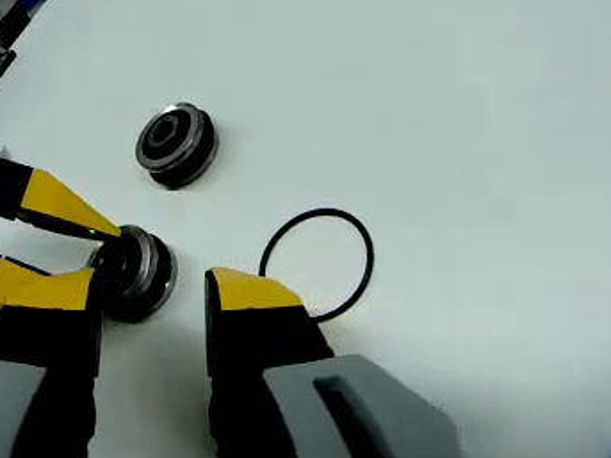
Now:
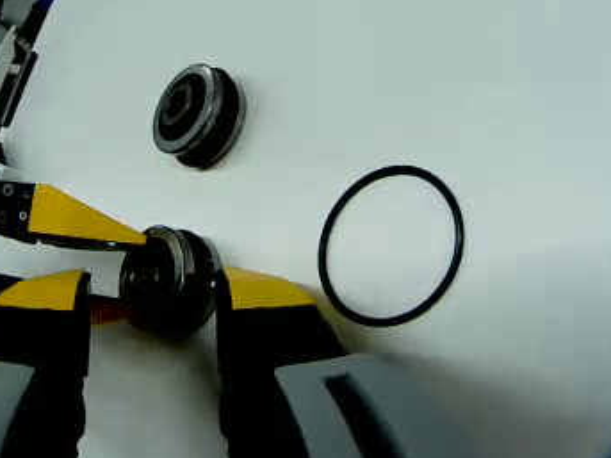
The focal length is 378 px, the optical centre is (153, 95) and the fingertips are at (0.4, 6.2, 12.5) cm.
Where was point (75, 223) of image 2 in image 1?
[64, 208]
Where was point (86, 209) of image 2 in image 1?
[75, 198]
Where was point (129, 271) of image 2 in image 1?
[100, 257]
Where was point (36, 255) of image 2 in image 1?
[8, 231]
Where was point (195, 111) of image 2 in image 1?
[178, 140]
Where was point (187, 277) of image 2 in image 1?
[150, 273]
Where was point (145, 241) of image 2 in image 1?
[119, 234]
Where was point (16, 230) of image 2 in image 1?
[2, 204]
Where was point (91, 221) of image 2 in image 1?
[78, 209]
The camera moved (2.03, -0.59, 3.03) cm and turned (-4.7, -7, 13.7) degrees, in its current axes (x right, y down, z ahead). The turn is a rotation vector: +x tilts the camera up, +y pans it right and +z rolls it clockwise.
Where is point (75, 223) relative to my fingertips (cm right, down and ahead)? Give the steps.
In image 1: (64, 208)
Lens distortion: small
Without the rotation = (64, 208) rotated by (4.7, 7, -13.7) degrees = (137, 185)
Parallax in x = 137 - 75 = 62 px
Pixels from centre = 137 - 153 = -16 px
Depth = (focal length * move right - pixels from centre * move ahead) / parallax = (378 * 2.03 - (-16) * 3.03) / 62 = (767.34 - (-48.48)) / 62 = 815.82 / 62 = 13.2 cm
Right of the camera ~ -2.9 cm
Down from the camera ~ 4.7 cm
From the fingertips = (right, down, depth) - fingertips = (-2.9, 4.7, 13.2) - (0.4, 6.2, 12.5) = (-3.3, -1.5, 0.7) cm
Between the fingers? maybe
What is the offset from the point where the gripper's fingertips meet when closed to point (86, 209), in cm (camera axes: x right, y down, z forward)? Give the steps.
In image 1: (75, 198)
Lens distortion: small
Without the rotation = (75, 198) rotated by (4.7, 7, -13.7) degrees = (145, 174)
Parallax in x = 145 - 86 = 59 px
Pixels from centre = 145 - 153 = -8 px
Depth = (focal length * move right - pixels from centre * move ahead) / parallax = (378 * 2.03 - (-8) * 3.03) / 59 = (767.34 - (-24.24)) / 59 = 791.58 / 59 = 13.4 cm
Right of the camera ~ -2.5 cm
Down from the camera ~ 4.2 cm
From the fingertips = (right, down, depth) - fingertips = (-2.5, 4.2, 13.4) - (0.4, 6.2, 12.5) = (-2.9, -2.0, 0.9) cm
Between the fingers? no
